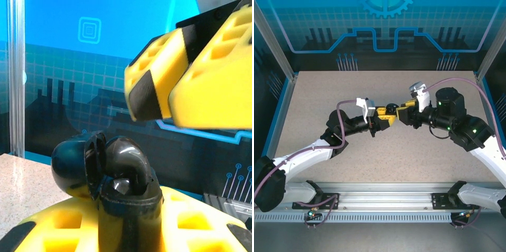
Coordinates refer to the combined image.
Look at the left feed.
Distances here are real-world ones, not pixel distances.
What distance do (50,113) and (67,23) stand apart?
12.55 inches

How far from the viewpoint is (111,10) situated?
2.055 ft

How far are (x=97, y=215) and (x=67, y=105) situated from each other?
71.5 cm

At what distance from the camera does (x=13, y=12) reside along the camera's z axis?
664 millimetres

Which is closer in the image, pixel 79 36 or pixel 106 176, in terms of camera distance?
pixel 106 176

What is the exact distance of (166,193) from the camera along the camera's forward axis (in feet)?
0.26

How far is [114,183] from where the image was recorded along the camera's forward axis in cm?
6.7

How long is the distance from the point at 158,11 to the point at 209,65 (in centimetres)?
61.2

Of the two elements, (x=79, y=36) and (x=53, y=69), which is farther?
(x=53, y=69)

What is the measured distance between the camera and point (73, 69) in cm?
70.3

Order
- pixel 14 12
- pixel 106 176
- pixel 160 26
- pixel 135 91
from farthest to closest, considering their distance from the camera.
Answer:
1. pixel 14 12
2. pixel 160 26
3. pixel 135 91
4. pixel 106 176

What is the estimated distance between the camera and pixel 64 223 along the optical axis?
0.219ft

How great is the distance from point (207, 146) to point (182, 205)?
64.1 cm

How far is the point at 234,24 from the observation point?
91 millimetres

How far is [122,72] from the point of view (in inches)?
26.31

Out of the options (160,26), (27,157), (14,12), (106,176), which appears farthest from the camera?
(27,157)

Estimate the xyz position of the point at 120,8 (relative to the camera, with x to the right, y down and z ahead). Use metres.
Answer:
(-0.017, -0.360, 0.619)

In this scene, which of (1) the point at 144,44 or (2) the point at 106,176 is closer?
(2) the point at 106,176

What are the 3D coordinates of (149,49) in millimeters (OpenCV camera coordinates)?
(15, -48, 127)

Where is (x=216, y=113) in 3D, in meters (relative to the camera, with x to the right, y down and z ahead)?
(0.035, -0.005, 0.079)

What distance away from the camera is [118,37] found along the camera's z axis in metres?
0.64

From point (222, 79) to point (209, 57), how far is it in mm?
16

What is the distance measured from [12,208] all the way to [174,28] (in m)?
0.67
